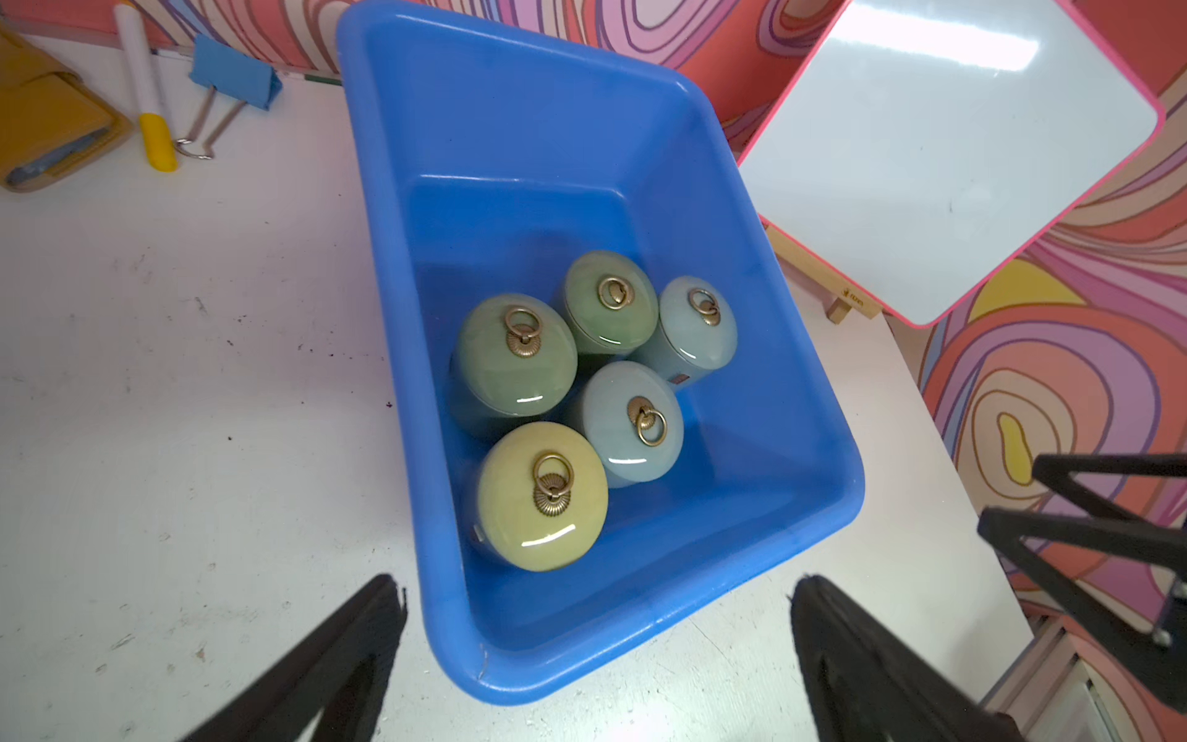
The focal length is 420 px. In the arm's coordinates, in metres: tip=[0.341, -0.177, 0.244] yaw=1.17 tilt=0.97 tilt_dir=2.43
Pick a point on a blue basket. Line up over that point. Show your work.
Blue basket: pixel (541, 150)
Where the gripper would land: (459, 582)
Offset right in the picture ≈ 0.025 m
Offset up in the picture ≈ 0.349 m
Picture right, in the arm's axes = (cos(yaw), sin(yaw)) = (cos(1.17), sin(1.17)) = (0.390, 0.921)
Picture up, in the arm's axes = (-sin(yaw), cos(yaw)) = (-0.921, 0.390)
Move = offset right × picture right + offset up × picture up = 0.025 × (0.390, 0.921) + 0.349 × (-0.921, 0.390) = (-0.312, 0.159) m
Goal = tip + move = (0.341, -0.177) + (-0.312, 0.159) = (0.029, -0.018) m
Length of the move = √((-0.312)² + 0.159²) = 0.350 m
Lined up before moving (within 0.02 m)? 0.350 ≥ 0.02, so no
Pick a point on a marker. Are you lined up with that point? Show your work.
Marker: pixel (158, 140)
Where the gripper would land: (459, 582)
Offset right in the picture ≈ -0.242 m
Offset up in the picture ≈ 0.263 m
Picture right, in the arm's axes = (cos(yaw), sin(yaw)) = (cos(1.17), sin(1.17)) = (0.390, 0.921)
Picture up, in the arm's axes = (-sin(yaw), cos(yaw)) = (-0.921, 0.390)
Move = offset right × picture right + offset up × picture up = -0.242 × (0.390, 0.921) + 0.263 × (-0.921, 0.390) = (-0.337, -0.120) m
Goal = tip + move = (0.341, -0.177) + (-0.337, -0.120) = (0.004, -0.297) m
Length of the move = √((-0.337)² + (-0.120)²) = 0.358 m
Lined up (within 0.02 m)? 0.358 ≥ 0.02, so no
